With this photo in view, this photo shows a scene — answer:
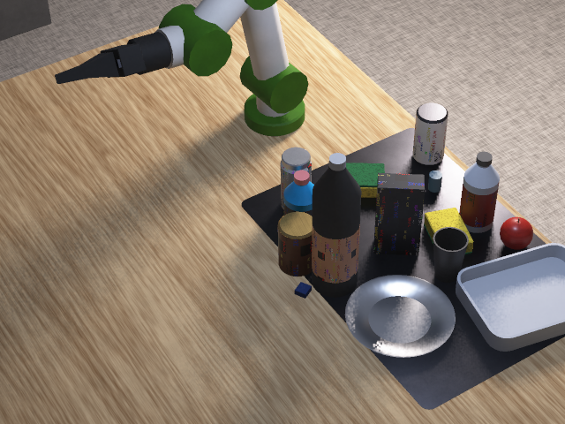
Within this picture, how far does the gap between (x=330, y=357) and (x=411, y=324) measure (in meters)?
0.169

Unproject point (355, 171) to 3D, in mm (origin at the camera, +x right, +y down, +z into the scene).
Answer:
(150, -83, 2536)

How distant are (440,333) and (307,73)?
831 mm

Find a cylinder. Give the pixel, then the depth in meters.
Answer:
(434, 181), 2.519 meters

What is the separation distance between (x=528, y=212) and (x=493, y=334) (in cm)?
128.3

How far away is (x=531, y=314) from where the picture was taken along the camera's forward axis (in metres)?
2.292

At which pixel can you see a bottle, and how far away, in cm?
(335,230), 220.8 cm

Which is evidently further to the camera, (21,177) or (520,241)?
(21,177)

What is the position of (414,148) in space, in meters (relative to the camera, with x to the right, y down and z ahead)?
(0.278, -0.133, 2.594)

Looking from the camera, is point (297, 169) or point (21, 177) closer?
point (297, 169)

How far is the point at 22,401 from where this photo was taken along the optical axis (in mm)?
2162

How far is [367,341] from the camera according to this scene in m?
2.234

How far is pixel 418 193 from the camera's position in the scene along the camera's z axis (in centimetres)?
229.5

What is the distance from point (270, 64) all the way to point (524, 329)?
763 mm

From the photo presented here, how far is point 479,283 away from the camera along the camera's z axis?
2350mm

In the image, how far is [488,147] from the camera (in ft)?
11.950

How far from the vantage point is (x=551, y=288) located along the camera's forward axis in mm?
2338

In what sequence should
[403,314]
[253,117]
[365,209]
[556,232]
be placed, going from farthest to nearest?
[556,232]
[253,117]
[365,209]
[403,314]

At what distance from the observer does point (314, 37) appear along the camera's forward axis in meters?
2.938
